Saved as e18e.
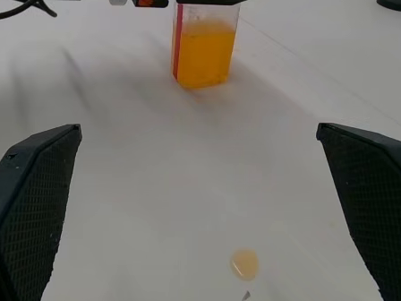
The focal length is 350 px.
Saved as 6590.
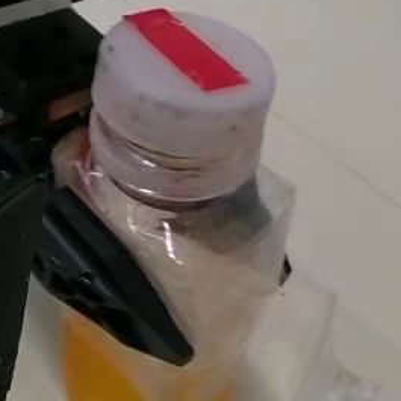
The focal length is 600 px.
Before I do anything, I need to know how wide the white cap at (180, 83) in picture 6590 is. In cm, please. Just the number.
3.5

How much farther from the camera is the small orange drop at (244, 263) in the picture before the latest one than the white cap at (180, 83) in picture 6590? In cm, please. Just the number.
8.7

